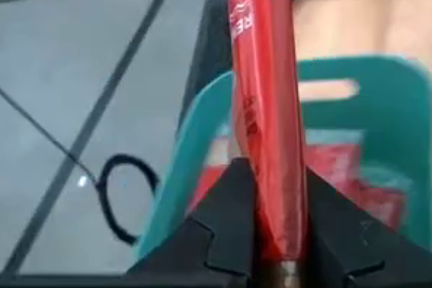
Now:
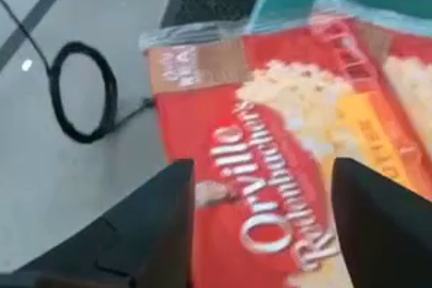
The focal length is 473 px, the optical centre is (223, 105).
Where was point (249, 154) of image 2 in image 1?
hidden
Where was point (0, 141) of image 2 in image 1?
[67, 257]
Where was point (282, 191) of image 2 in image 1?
hidden
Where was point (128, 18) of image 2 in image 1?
[165, 120]
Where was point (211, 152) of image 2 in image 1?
hidden
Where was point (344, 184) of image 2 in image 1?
on the gripper
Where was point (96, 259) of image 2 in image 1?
on the gripper
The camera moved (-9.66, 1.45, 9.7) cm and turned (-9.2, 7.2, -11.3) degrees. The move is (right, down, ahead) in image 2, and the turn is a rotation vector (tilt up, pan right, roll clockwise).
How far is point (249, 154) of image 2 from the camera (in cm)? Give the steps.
Same point in image 1: hidden, so can't triangulate
Estimated depth ~ 19.3 cm
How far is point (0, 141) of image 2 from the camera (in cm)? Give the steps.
Same point in image 1: (67, 257)
Lens distortion: small
With the camera's turn undone = (67, 257) rotated by (9.2, -7.2, 11.3) degrees = (-16, 143)
Parallax in x = -16 - 0 = -16 px
Pixels from centre = -16 - 223 = -239 px
Depth = (focal length * move right - pixels from centre * move ahead) / parallax = (473 * (-9.66) - (-239) * 9.7) / (-16) = (-4569.18 - (-2318.3)) / (-16) = -2250.88 / (-16) = 140.7 cm
